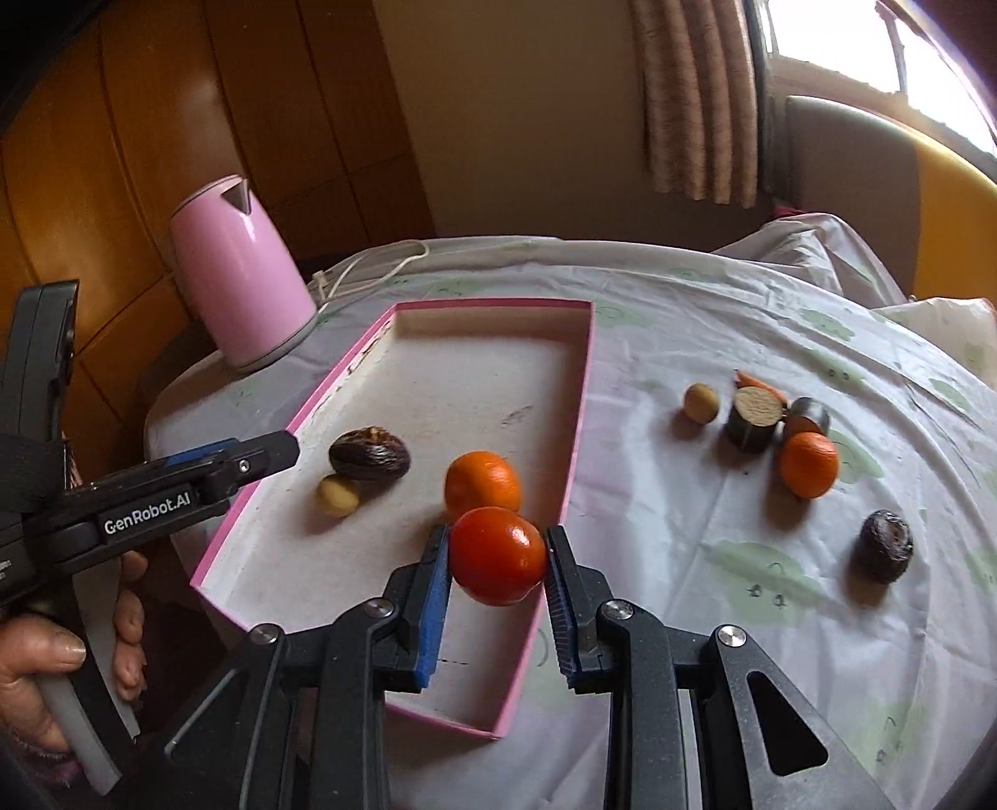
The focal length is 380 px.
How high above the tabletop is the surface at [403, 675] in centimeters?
10.0 cm
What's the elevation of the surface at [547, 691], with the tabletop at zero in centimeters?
0.0 cm
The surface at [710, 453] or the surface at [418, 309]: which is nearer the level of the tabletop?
the surface at [710, 453]
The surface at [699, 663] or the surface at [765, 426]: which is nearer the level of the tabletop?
the surface at [765, 426]
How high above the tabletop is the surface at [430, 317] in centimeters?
1.8 cm
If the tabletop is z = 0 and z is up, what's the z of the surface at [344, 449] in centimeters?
3.8 cm
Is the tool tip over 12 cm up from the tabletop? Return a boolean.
false
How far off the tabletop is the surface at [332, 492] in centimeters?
2.5 cm
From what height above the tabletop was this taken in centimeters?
17.5 cm
